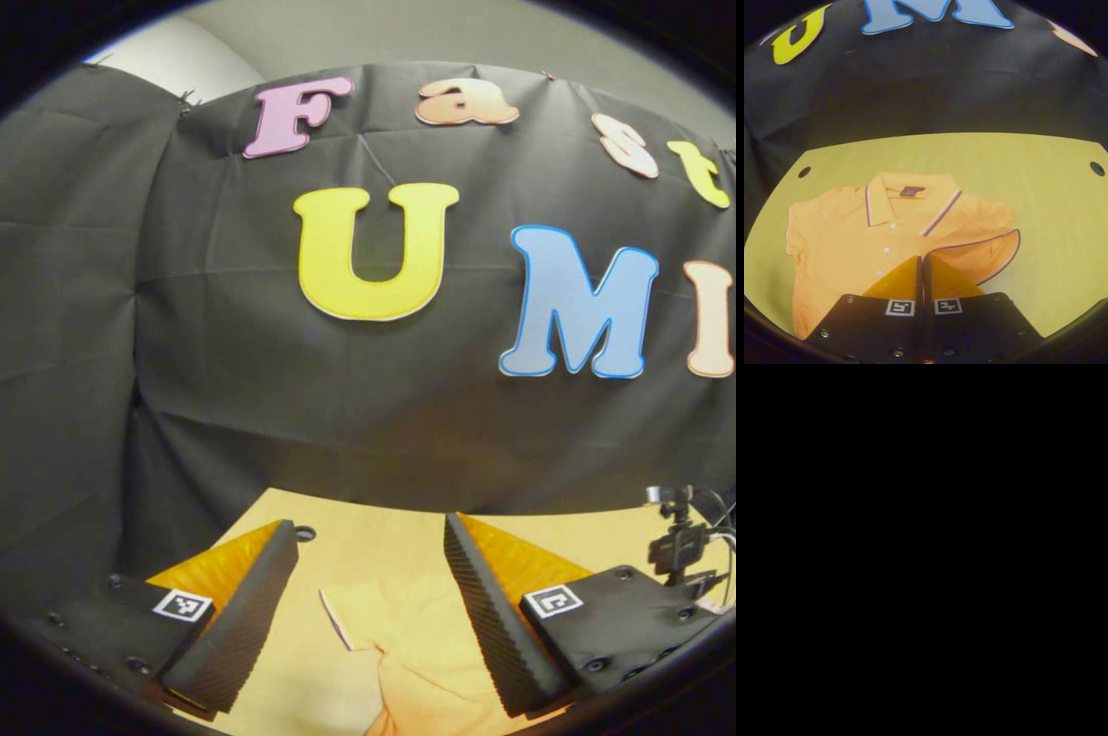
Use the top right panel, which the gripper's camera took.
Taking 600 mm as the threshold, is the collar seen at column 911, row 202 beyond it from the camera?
No
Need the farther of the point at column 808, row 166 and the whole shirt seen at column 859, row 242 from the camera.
The point at column 808, row 166
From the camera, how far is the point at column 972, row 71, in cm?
About 28.7 cm
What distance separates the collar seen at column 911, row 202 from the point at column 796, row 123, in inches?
About 21.9 in
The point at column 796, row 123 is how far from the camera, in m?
About 0.421 m
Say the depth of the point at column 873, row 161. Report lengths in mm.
About 387 mm
